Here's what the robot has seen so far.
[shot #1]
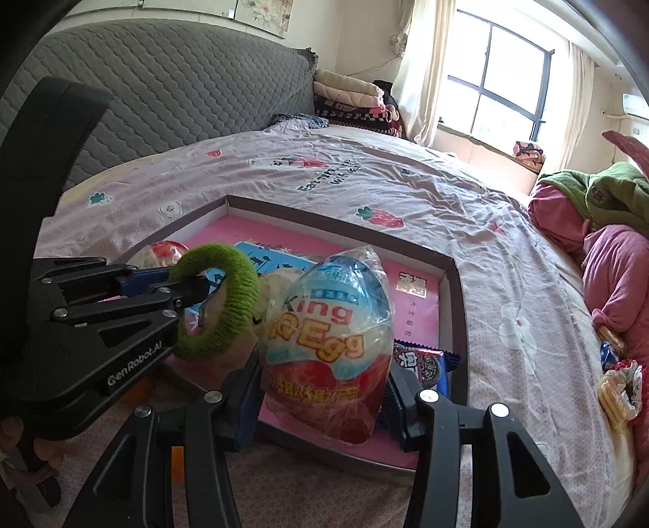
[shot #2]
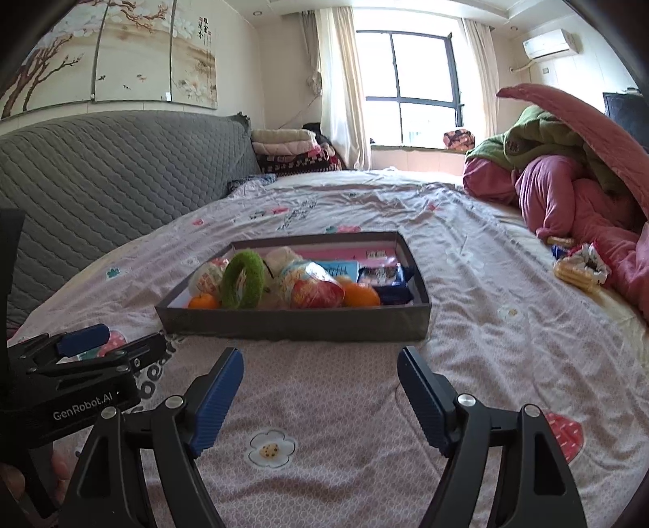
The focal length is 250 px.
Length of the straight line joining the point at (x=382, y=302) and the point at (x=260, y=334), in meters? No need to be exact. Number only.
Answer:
0.12
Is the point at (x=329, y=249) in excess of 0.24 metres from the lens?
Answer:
Yes.
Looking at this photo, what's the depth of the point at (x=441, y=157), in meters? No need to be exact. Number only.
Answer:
2.41
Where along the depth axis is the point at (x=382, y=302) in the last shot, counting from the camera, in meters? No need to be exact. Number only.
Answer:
0.23
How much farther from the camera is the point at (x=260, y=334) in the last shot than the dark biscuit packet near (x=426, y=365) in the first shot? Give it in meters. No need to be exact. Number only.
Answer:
0.10
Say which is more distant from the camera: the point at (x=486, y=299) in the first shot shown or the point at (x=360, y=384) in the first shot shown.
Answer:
point at (x=486, y=299) in the first shot shown
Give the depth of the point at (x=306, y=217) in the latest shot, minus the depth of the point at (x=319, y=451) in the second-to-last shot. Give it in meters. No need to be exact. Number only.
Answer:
0.51
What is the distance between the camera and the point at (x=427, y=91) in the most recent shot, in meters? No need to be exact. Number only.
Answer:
2.46
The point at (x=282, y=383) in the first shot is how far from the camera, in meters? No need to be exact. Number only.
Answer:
0.08
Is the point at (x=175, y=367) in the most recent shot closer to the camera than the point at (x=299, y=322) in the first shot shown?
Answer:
No.
